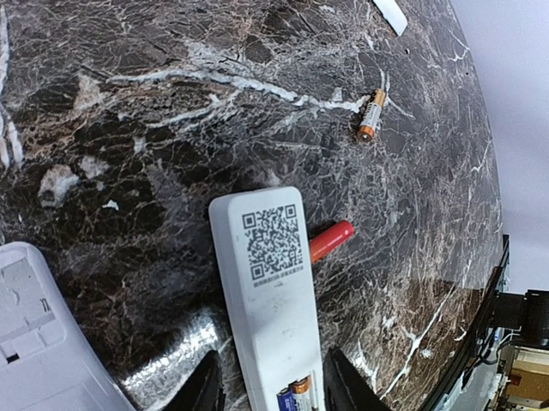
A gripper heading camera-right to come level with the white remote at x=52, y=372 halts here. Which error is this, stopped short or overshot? overshot
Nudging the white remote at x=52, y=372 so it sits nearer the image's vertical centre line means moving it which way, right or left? right
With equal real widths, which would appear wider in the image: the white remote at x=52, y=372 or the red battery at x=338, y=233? the white remote
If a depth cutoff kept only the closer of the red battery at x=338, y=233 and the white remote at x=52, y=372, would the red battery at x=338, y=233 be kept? no
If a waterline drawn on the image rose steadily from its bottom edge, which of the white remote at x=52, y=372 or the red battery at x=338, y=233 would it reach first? the white remote
